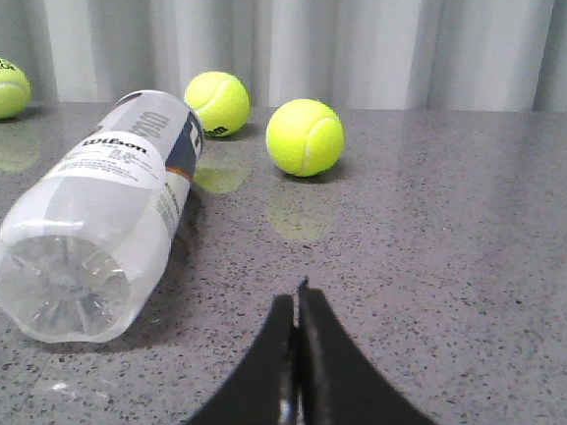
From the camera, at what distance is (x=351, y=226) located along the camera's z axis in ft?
1.125

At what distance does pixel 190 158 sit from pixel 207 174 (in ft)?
0.302

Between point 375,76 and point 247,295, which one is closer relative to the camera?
point 247,295

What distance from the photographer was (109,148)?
0.260 m

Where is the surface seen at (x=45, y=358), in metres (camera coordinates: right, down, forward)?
(-0.108, 0.066, 0.226)

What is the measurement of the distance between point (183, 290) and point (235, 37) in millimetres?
432

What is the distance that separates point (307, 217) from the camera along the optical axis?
35.3cm

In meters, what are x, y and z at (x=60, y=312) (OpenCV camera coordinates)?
(-0.099, 0.044, 0.220)

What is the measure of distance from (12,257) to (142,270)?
5.2cm

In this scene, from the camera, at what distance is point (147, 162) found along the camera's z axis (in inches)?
10.40

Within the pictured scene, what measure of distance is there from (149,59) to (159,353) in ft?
1.628

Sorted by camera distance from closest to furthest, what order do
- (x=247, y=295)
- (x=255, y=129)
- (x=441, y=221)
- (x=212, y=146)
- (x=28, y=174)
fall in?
(x=247, y=295) < (x=441, y=221) < (x=28, y=174) < (x=212, y=146) < (x=255, y=129)

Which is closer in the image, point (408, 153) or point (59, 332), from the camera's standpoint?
point (59, 332)

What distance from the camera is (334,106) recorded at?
65.7 cm

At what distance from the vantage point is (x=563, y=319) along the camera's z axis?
25.9 centimetres

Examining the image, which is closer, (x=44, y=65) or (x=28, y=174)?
(x=28, y=174)

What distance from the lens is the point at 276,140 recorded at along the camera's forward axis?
39.3 centimetres

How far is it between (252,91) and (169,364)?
480 millimetres

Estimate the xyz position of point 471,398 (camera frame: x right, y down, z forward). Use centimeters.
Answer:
(8.0, 8.0, 21.0)

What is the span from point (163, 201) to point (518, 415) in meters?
0.189

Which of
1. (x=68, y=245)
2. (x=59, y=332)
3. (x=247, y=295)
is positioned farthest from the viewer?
(x=247, y=295)

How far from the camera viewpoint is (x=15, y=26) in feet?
1.969

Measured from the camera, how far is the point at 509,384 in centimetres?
21.8
